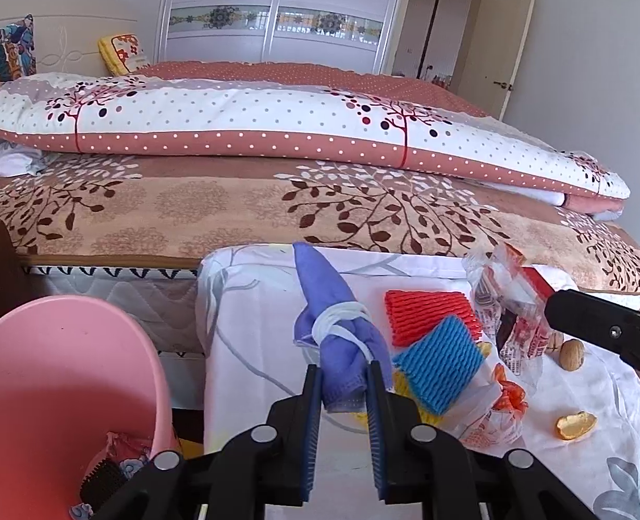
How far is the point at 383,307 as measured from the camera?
0.306 meters

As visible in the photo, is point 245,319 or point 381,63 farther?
point 381,63

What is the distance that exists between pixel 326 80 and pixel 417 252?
1.200 m

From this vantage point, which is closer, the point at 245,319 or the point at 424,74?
the point at 245,319

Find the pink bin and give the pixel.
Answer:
(45, 364)

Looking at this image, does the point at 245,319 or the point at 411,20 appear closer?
the point at 245,319

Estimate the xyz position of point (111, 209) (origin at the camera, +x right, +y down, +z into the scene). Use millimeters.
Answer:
(-289, -77, 373)

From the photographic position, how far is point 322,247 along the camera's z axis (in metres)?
0.356

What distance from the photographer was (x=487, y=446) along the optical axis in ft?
0.570

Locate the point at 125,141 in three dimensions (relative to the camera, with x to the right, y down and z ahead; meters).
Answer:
(-0.343, -0.215, 0.464)

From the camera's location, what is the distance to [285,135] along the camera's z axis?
513 millimetres

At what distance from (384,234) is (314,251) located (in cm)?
24.4

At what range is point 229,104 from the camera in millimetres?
493

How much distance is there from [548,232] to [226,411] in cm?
63.9

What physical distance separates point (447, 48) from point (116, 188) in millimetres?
3688

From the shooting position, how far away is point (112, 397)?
269 millimetres

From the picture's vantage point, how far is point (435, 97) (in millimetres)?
1312

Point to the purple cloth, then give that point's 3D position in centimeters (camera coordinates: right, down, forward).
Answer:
(336, 333), at (0.7, 3.0, 13.1)

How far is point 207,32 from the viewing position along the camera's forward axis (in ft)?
6.214
